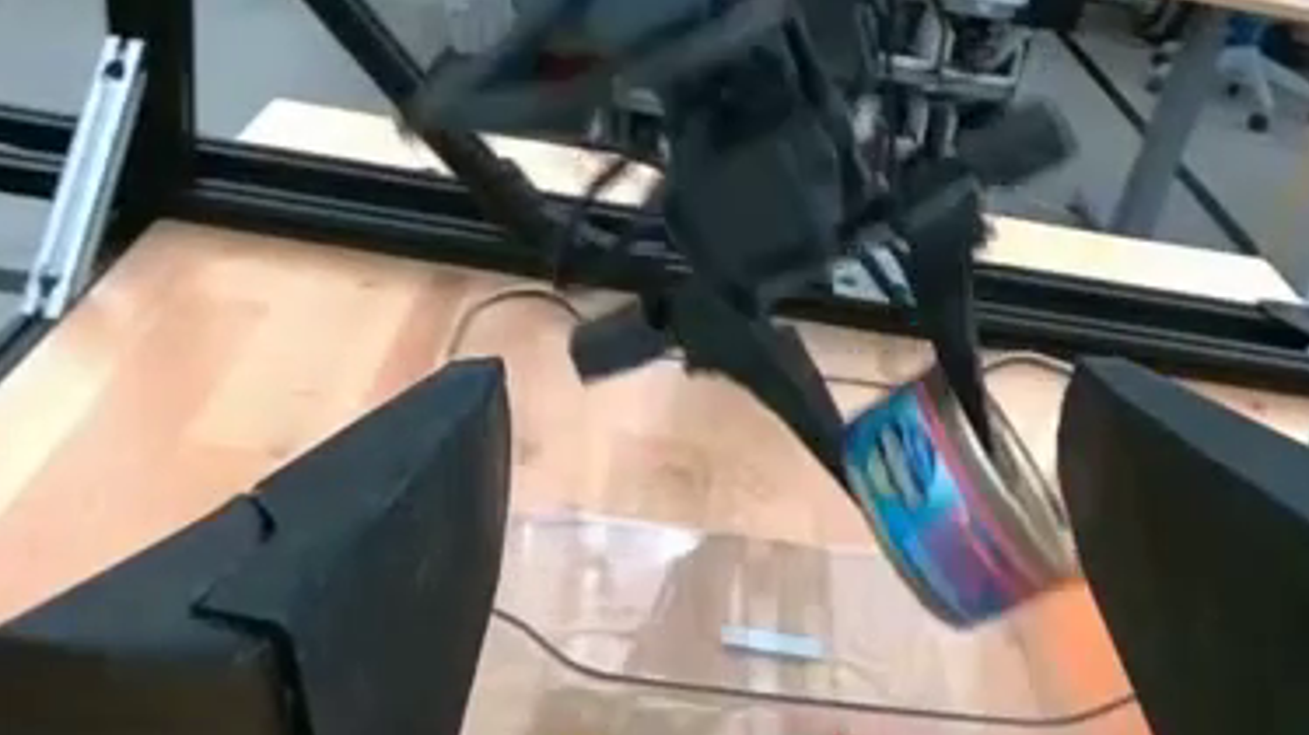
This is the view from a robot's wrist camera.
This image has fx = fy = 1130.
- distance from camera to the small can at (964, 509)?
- about 35.8 centimeters
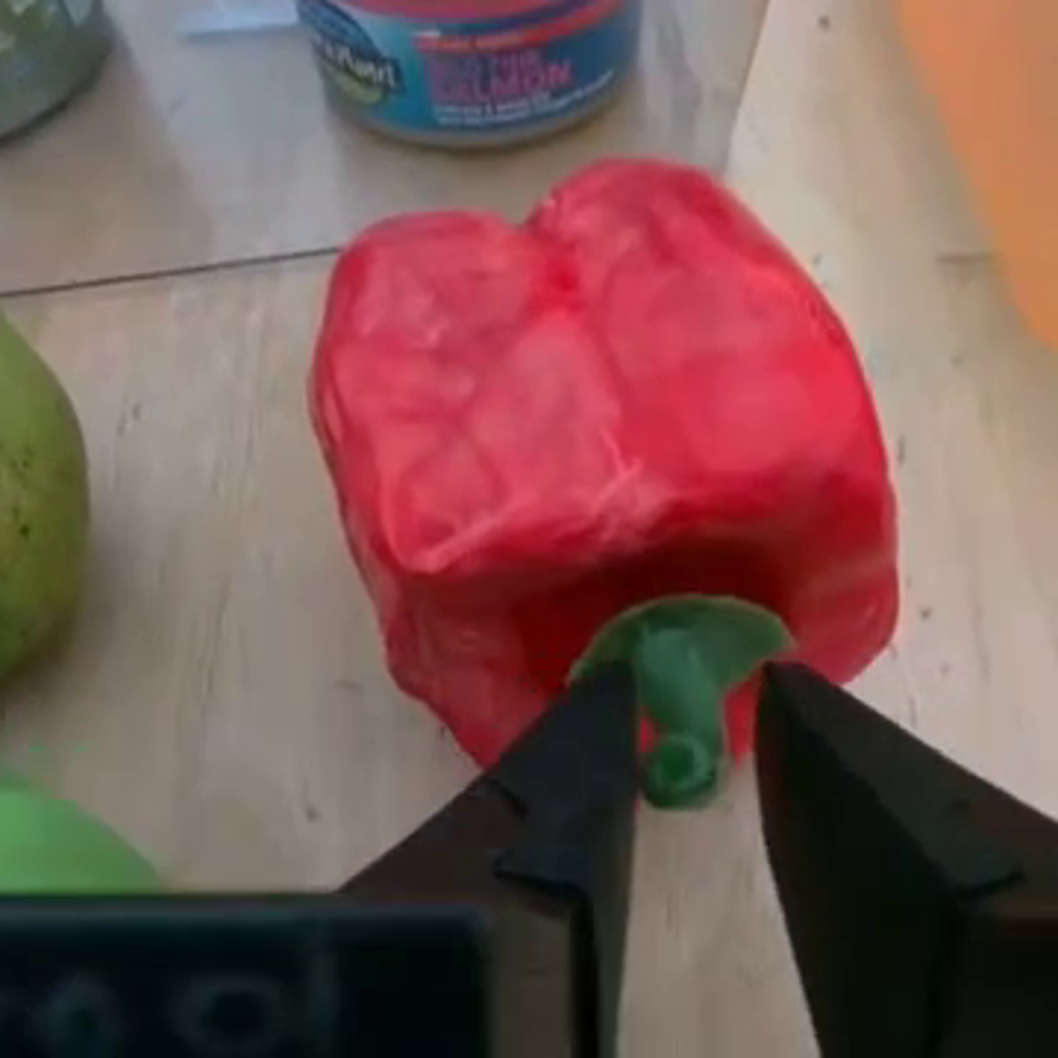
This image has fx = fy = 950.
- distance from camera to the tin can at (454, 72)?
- about 19.4 centimeters
